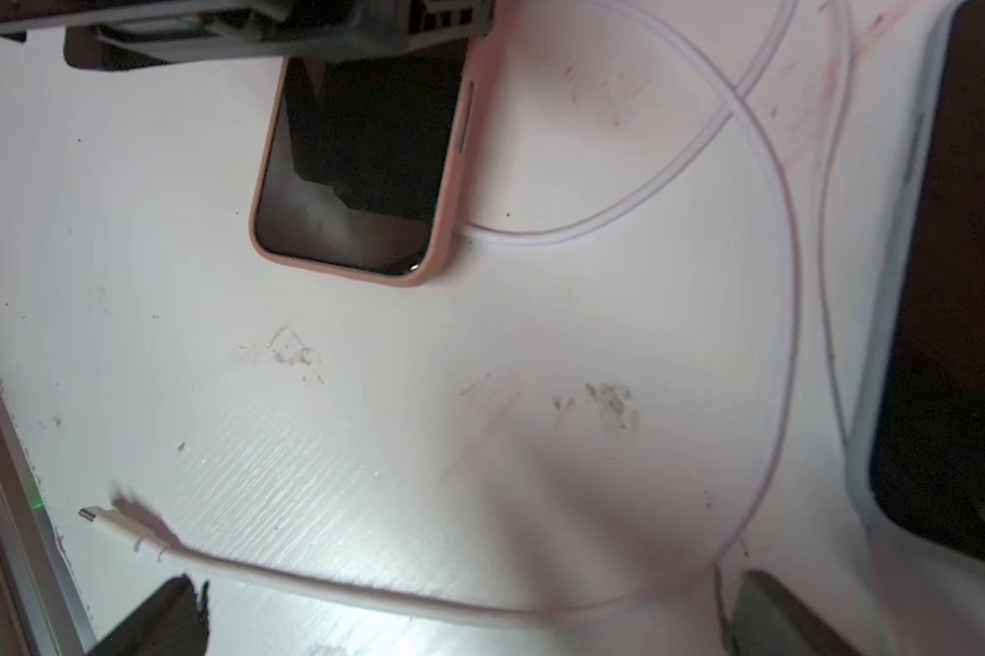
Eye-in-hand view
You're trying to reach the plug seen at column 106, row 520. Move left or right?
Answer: Left
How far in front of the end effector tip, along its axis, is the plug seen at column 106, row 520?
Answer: 8.3cm
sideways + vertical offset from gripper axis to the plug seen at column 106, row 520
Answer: Left: 12.3cm and down: 7.3cm
